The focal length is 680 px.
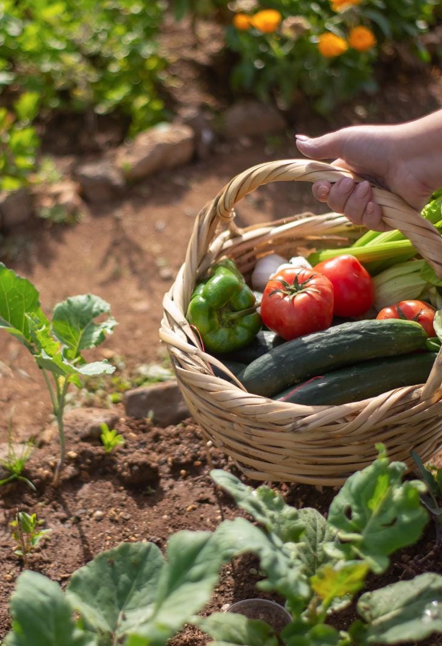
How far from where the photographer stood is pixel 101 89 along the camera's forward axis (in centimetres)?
470

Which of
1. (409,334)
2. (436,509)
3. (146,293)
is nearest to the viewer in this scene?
(436,509)

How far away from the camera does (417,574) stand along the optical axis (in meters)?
1.88

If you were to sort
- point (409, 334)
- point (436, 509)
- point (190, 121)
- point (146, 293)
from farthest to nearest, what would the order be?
point (190, 121) → point (146, 293) → point (409, 334) → point (436, 509)

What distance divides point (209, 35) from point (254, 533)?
4.57 meters

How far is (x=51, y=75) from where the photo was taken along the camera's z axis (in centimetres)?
472

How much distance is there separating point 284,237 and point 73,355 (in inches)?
36.3

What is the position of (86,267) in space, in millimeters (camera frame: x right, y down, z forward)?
(-761, -312, 3899)

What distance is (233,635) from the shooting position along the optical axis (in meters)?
1.45

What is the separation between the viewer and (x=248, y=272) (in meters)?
2.74

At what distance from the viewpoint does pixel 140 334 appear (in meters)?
3.46

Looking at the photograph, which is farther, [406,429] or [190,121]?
[190,121]

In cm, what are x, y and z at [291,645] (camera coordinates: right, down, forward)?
(14, 66, 139)

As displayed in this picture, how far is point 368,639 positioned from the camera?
4.65 feet

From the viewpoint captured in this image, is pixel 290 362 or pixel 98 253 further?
pixel 98 253

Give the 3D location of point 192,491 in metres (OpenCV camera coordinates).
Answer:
(-0.10, 0.61, 2.49)

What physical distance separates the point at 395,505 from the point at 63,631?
0.74 m

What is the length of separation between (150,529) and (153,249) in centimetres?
197

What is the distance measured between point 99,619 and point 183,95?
395 centimetres

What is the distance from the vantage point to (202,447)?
2.65 metres

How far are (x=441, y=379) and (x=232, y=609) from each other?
2.78 ft

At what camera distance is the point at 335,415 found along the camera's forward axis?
1808 mm

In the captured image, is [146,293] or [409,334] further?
[146,293]
